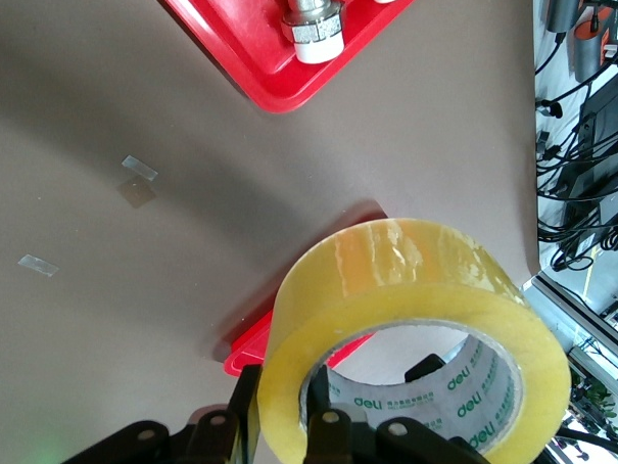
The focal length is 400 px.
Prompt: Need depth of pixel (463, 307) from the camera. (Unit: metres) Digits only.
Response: 0.116

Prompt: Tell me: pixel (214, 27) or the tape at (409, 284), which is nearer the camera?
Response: tape at (409, 284)

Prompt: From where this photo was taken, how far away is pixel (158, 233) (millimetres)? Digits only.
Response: 410

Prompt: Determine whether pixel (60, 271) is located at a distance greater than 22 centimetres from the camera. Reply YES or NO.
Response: YES

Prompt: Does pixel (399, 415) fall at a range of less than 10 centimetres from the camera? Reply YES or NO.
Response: NO

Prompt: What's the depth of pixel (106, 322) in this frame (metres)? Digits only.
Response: 0.450

